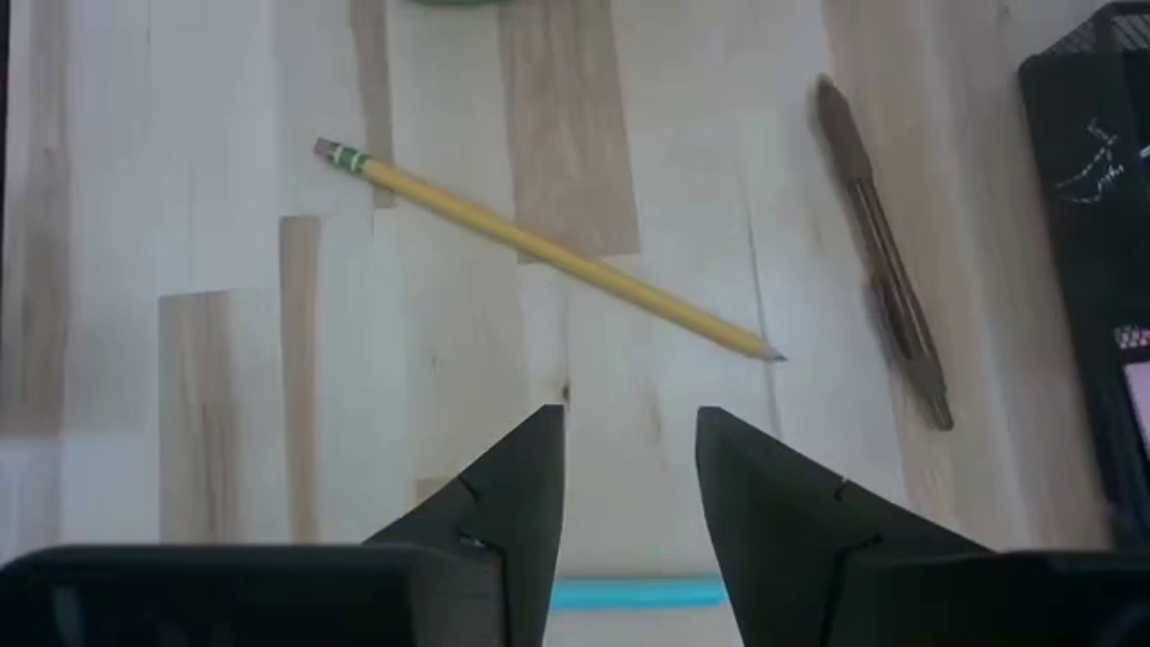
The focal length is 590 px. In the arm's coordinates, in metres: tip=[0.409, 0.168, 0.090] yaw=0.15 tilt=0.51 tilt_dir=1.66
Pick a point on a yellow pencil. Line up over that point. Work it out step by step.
Yellow pencil: at (464, 212)
Where the gripper would land: (597, 420)
Offset right in the picture ≈ -0.050 m
Offset up in the picture ≈ 0.076 m
Picture right, in the arm's axes = (cos(yaw), sin(yaw)) = (cos(0.15), sin(0.15)) = (0.989, 0.149)
Picture up, in the arm's axes = (-sin(yaw), cos(yaw)) = (-0.149, 0.989)
Move = offset right * picture right + offset up * picture up = -0.050 * (0.989, 0.149) + 0.076 * (-0.149, 0.989) = (-0.061, 0.068) m
Goal = tip + move = (0.409, 0.168) + (-0.061, 0.068) = (0.348, 0.236) m
Distance to move = sqrt((-0.061)^2 + 0.068^2) = 0.091 m
Lined up to begin with (within 0.02 m)? 0.091 >= 0.02, so no
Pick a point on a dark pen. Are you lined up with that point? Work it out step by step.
Dark pen: at (895, 297)
Where the gripper would land: (597, 420)
Offset right in the picture ≈ 0.114 m
Offset up in the picture ≈ 0.047 m
Picture right, in the arm's axes = (cos(yaw), sin(yaw)) = (cos(0.15), sin(0.15)) = (0.989, 0.149)
Picture up, in the arm's axes = (-sin(yaw), cos(yaw)) = (-0.149, 0.989)
Move = offset right * picture right + offset up * picture up = 0.114 * (0.989, 0.149) + 0.047 * (-0.149, 0.989) = (0.106, 0.063) m
Goal = tip + move = (0.409, 0.168) + (0.106, 0.063) = (0.515, 0.231) m
Distance to move = sqrt(0.106^2 + 0.063^2) = 0.123 m
Lined up (within 0.02 m)? 0.123 >= 0.02, so no
